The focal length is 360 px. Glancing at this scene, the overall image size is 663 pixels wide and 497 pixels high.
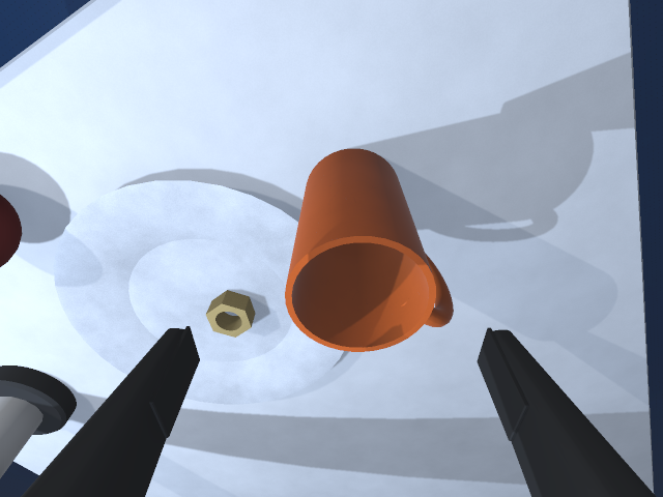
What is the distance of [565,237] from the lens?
0.264m

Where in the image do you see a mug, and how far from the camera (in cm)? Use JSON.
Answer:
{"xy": [361, 275], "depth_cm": 21.9}

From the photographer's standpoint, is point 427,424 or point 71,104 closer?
point 71,104

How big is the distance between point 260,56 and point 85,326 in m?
0.261

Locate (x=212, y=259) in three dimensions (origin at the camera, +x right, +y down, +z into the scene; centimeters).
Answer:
(-9.0, 0.8, 27.5)

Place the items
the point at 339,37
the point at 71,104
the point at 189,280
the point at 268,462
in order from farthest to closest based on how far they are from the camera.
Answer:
the point at 268,462, the point at 189,280, the point at 71,104, the point at 339,37

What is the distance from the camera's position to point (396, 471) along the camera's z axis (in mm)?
449

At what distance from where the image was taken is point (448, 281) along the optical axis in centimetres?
28.7

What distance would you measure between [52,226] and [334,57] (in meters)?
0.236

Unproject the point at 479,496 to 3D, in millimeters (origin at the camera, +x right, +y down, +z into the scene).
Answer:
(196, 330, 480)

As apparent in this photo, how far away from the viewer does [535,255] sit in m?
0.272

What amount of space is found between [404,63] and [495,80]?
54mm

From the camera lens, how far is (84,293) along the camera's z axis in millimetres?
286

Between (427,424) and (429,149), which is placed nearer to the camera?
(429,149)

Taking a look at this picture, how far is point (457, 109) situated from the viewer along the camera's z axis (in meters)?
0.217

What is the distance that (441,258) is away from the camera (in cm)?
27.6

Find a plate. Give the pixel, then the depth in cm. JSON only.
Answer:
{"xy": [176, 274], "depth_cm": 28.4}

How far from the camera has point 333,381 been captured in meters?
0.357

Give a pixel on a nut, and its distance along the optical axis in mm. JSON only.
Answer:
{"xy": [227, 320], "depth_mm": 300}

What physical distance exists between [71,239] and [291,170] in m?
0.165
